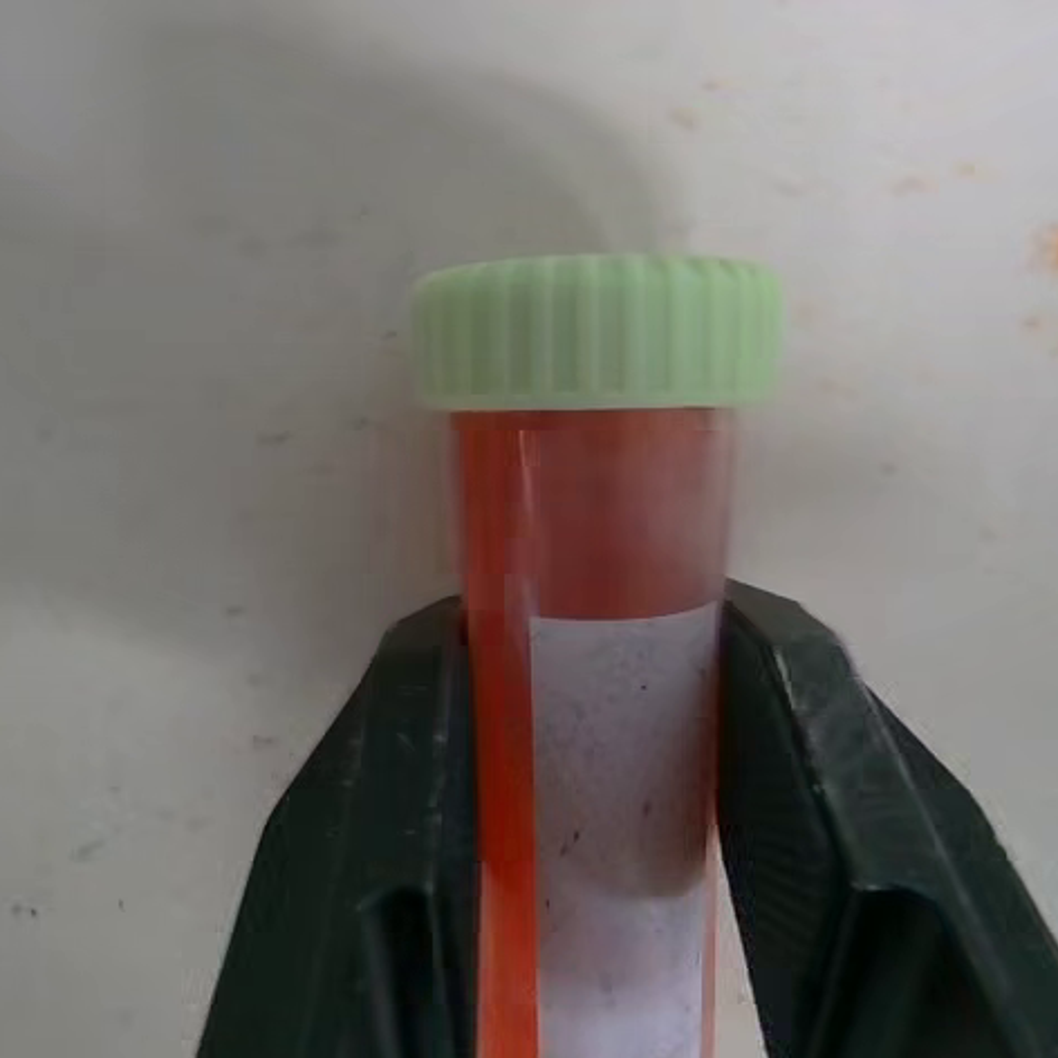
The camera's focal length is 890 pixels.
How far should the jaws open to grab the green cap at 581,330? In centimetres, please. ~1.2 centimetres
